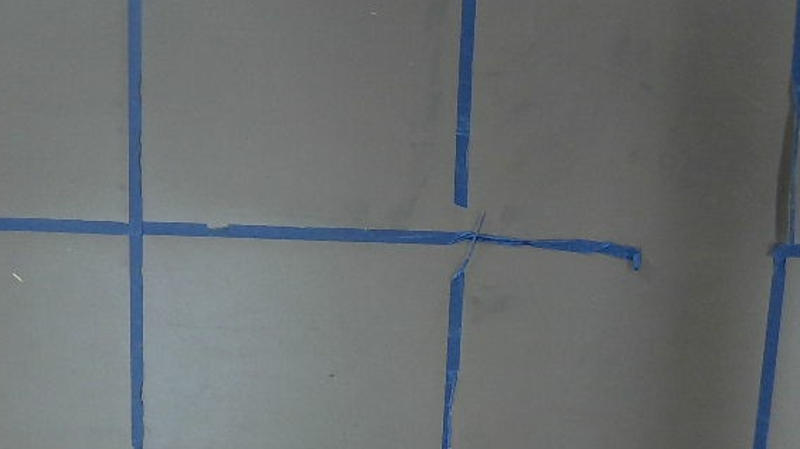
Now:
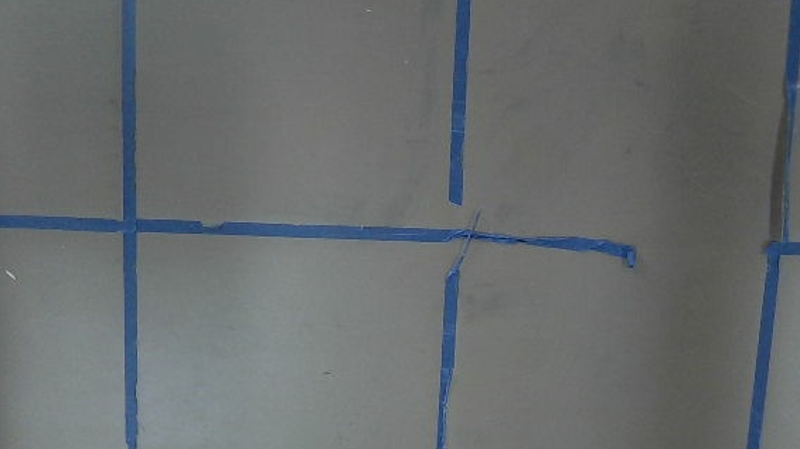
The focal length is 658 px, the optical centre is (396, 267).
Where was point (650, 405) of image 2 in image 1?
[656, 408]
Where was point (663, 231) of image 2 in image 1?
[668, 233]
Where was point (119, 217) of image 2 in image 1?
[125, 219]
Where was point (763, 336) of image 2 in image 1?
[769, 339]
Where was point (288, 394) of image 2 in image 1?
[293, 396]
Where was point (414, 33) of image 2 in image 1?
[419, 36]
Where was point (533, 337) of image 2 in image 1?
[538, 340]
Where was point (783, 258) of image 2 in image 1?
[790, 260]
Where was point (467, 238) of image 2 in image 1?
[473, 241]
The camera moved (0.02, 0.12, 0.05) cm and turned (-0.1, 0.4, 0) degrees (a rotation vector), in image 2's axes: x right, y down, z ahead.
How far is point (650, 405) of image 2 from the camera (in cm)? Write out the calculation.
In image 1: (656, 408)
Lens distortion: small
Without the rotation = (656, 408) rotated by (0.1, -0.4, 0) degrees = (651, 406)
Shift in x = 651 - 650 = 1 px, too small to triangulate
Depth ~ 50.3 cm
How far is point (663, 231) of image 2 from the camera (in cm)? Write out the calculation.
In image 1: (668, 233)
Lens distortion: small
Without the rotation = (668, 233) rotated by (0.1, -0.4, 0) degrees = (663, 232)
Shift in y = 232 - 231 = 1 px, too small to triangulate
Depth ~ 48.8 cm
